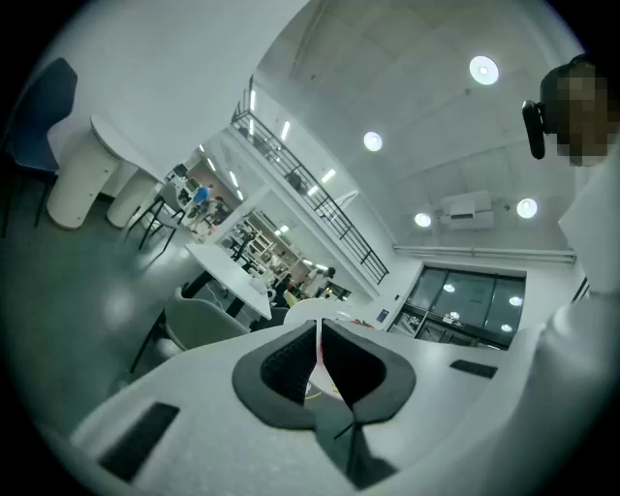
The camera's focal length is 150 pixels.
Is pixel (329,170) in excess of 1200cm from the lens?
no
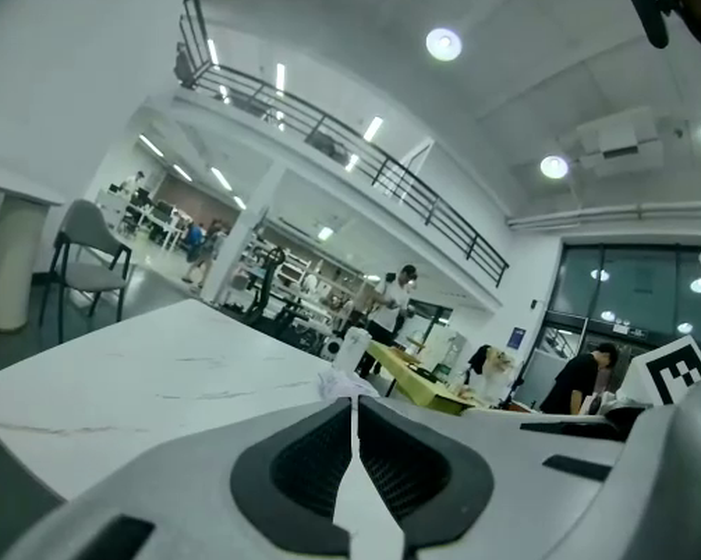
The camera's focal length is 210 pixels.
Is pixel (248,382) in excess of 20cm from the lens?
yes
